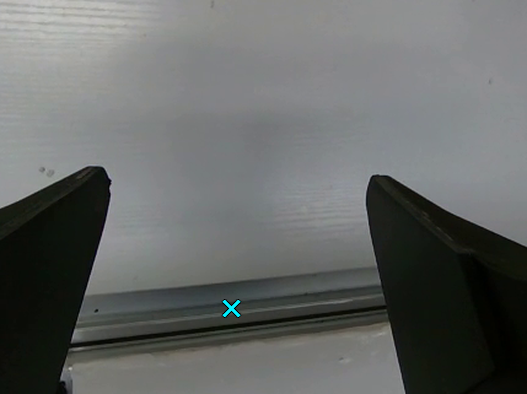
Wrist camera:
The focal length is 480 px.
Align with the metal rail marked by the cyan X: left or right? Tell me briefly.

Left, no doubt.

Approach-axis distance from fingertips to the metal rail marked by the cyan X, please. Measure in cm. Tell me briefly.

3.3 centimetres from the fingertips.

